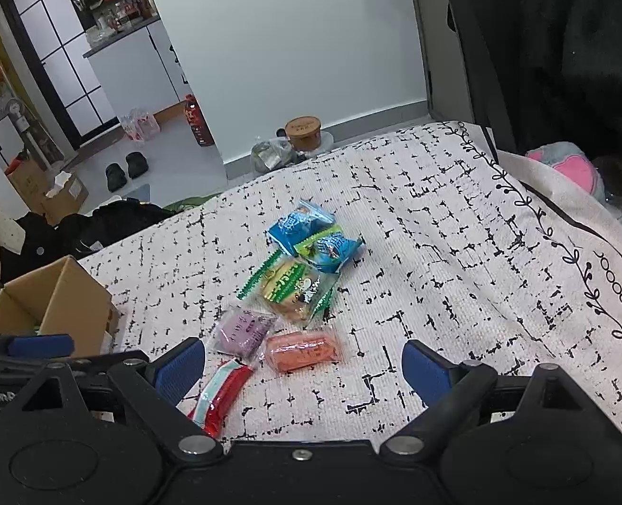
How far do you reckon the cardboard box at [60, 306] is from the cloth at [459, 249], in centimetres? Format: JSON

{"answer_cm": 38.2}

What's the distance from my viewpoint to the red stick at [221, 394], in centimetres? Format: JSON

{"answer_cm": 25.9}

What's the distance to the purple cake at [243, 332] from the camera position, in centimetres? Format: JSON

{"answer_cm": 29.0}

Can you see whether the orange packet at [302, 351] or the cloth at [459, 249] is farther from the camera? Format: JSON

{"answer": "cloth"}

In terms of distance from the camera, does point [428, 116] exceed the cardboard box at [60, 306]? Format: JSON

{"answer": true}

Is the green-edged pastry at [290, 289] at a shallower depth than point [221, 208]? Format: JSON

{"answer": true}

